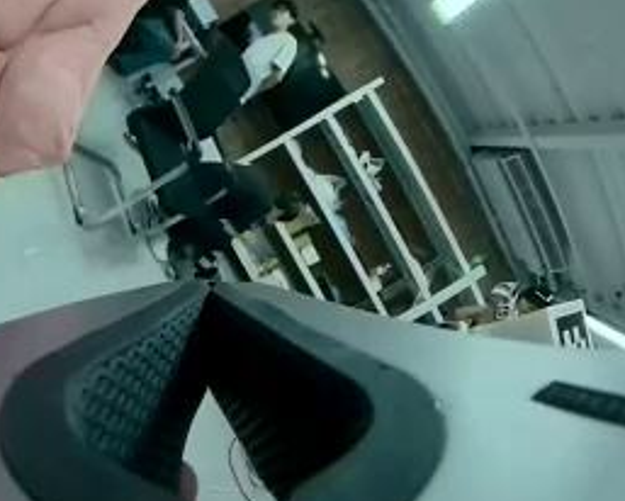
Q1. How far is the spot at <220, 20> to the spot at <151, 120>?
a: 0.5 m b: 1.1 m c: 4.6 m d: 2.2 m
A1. d

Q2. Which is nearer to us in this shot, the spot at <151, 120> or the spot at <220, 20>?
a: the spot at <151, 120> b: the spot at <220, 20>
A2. a

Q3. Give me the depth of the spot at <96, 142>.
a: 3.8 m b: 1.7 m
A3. b

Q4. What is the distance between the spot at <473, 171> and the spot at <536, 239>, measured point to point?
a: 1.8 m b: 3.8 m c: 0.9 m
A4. c

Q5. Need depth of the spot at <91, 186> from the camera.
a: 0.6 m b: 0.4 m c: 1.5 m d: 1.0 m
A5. c

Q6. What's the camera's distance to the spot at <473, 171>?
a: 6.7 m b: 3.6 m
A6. b

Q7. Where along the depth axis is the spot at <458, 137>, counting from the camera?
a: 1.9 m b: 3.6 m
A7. b

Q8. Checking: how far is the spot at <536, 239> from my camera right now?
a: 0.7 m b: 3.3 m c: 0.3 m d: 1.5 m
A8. b

